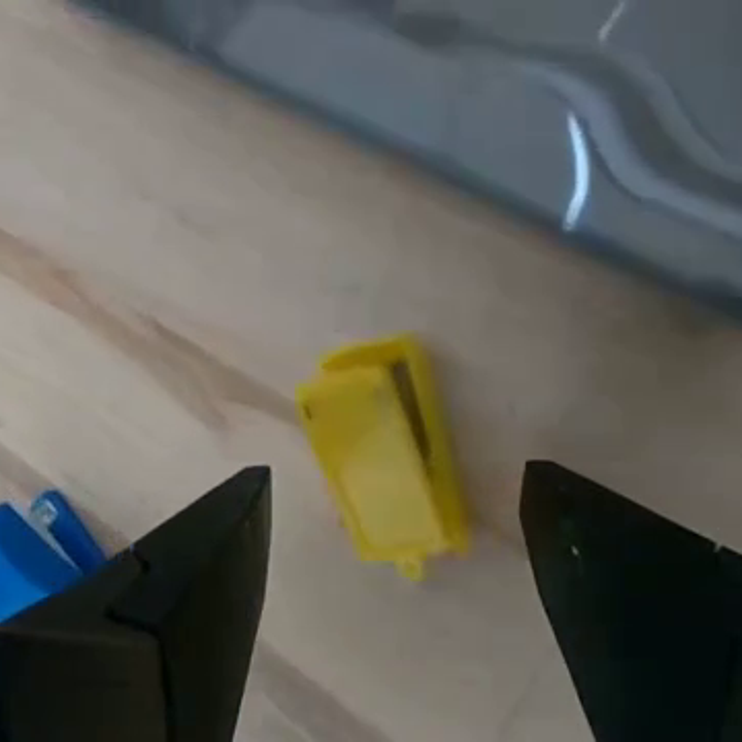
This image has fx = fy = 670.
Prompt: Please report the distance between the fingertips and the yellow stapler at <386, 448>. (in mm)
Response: 9 mm.

